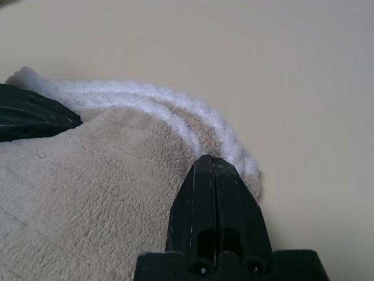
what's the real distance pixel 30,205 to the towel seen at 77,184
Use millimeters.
25
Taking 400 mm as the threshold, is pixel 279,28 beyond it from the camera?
Nope
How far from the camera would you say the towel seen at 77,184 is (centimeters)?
13.2
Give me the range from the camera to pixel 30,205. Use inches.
4.9
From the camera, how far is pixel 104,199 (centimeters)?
12.6
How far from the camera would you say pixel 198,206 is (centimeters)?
10.4
